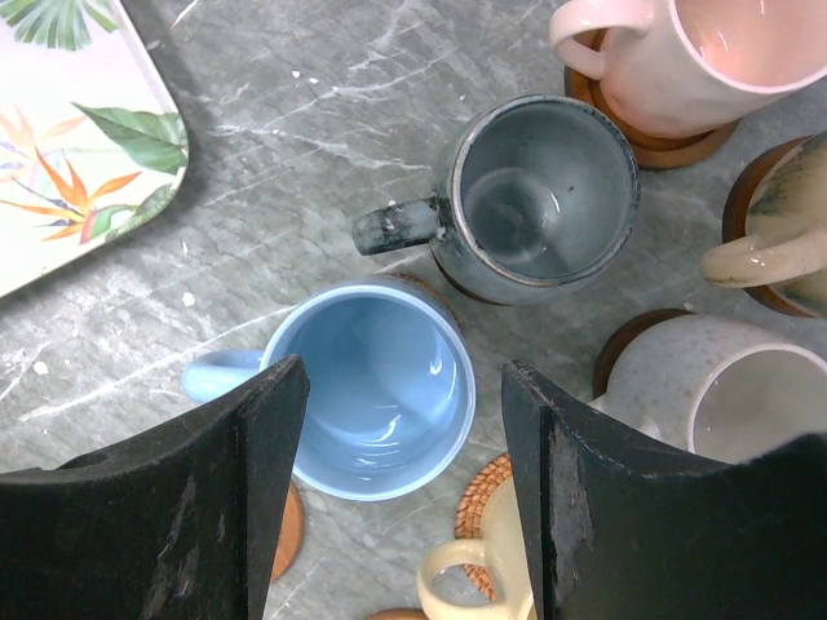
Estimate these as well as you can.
Measured from the gripper fingertips, where does the dark grey cup sit? Use centimetres and the camera axes x right, y down, z forward, and give x, y, z. (6.5, -7.1, 14.2)
